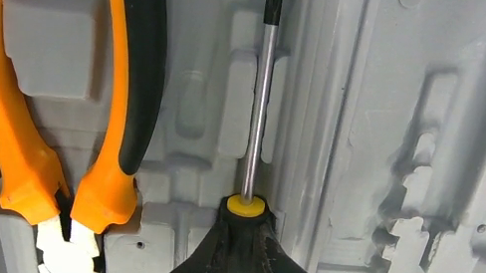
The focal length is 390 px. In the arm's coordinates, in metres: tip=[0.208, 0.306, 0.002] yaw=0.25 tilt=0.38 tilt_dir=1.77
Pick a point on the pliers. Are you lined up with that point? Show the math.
Pliers: pixel (105, 200)
Going straight down, the gripper lands at: (238, 231)
Error right in the picture ≈ -0.042 m
Error up in the picture ≈ 0.024 m
Picture right, in the arm's axes = (cos(yaw), sin(yaw)) = (cos(0.25), sin(0.25)) = (0.969, 0.247)
Picture up, in the arm's axes = (-sin(yaw), cos(yaw)) = (-0.247, 0.969)
Move = error right · picture right + error up · picture up = -0.042 · (0.969, 0.247) + 0.024 · (-0.247, 0.969) = (-0.047, 0.013) m
New position = tip + move = (0.208, 0.306) + (-0.047, 0.013) = (0.161, 0.319) m
Distance to move = √((-0.047)² + 0.013²) = 0.049 m
Lined up (within 0.02 m)? 0.049 ≥ 0.02, so no
